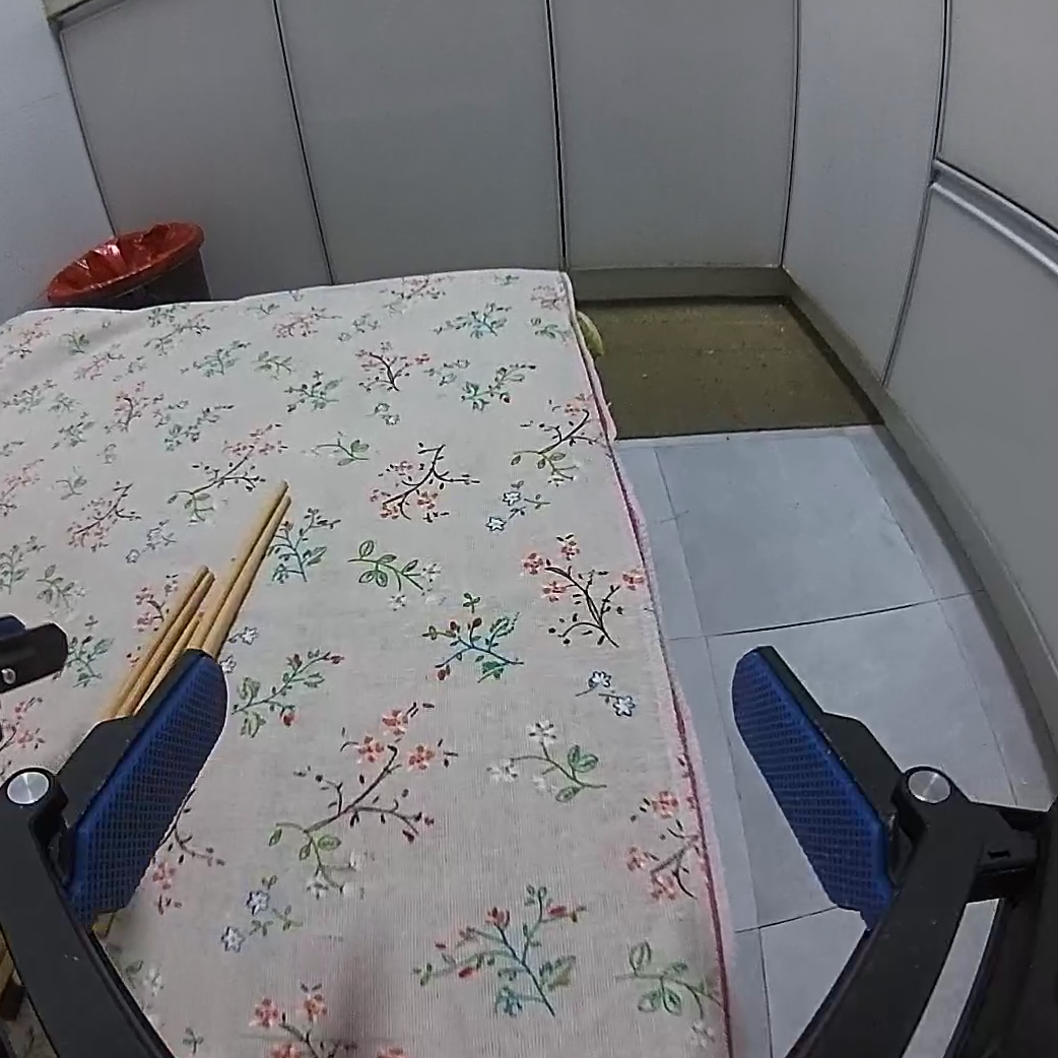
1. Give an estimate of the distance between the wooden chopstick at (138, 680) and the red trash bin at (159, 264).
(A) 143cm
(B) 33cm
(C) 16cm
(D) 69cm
(D)
